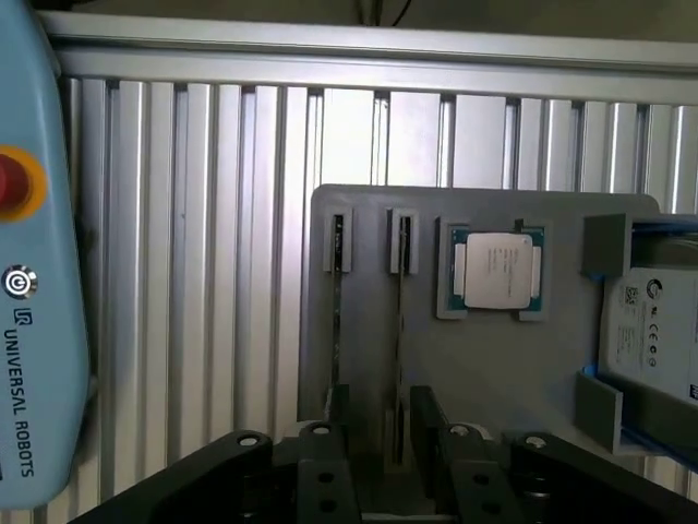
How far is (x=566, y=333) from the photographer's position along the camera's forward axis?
0.836 feet

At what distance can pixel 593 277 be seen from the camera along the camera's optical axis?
253 mm

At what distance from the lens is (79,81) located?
0.25m

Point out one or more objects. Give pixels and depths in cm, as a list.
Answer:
- grey tray (491,371): 25.5 cm

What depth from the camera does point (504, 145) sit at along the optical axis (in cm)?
26.2

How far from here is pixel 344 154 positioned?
0.845ft

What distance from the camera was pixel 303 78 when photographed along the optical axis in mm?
256

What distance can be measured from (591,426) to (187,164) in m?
0.28

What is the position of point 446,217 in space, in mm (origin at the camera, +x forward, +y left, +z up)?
(242, -55, 28)

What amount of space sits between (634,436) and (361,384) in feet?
0.48

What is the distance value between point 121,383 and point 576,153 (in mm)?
313

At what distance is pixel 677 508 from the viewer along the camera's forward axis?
0.08m

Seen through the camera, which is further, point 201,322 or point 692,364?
point 201,322

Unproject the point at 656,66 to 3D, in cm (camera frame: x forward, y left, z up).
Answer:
(25.9, -18.8, 12.3)

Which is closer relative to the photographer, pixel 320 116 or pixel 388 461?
pixel 388 461

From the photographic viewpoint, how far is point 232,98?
256mm

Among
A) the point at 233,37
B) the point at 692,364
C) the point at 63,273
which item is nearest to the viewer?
the point at 692,364

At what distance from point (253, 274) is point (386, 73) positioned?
0.475ft
